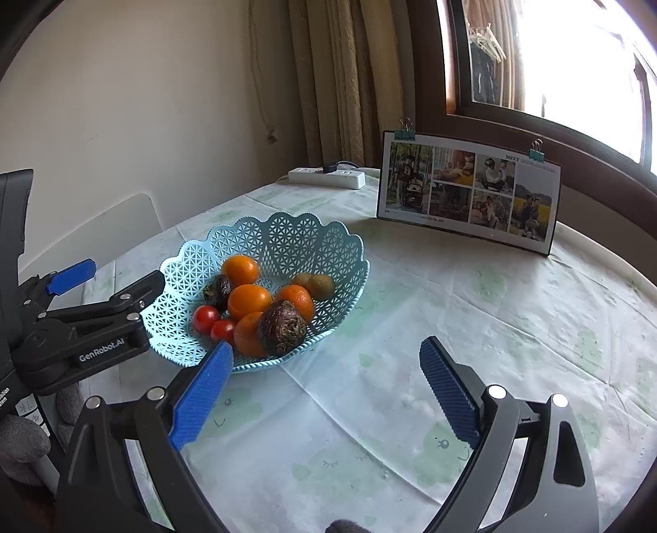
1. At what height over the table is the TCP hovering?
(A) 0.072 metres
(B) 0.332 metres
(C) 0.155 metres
(A)
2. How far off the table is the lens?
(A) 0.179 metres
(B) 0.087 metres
(A)
